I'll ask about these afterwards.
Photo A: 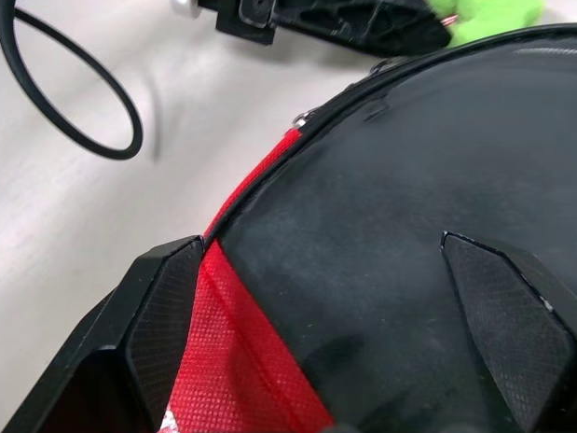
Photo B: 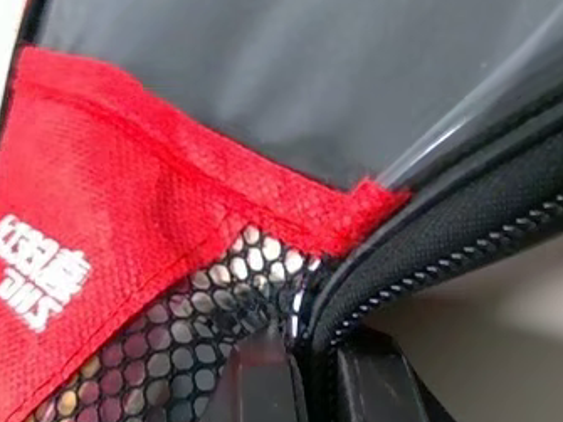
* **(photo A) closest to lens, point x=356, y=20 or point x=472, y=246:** point x=472, y=246
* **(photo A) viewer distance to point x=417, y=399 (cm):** 9
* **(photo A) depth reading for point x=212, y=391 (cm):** 9
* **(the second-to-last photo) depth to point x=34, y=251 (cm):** 18
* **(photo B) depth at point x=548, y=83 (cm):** 7
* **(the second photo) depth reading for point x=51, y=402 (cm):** 10
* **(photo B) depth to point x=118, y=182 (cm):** 11
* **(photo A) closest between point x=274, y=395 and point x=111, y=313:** point x=111, y=313
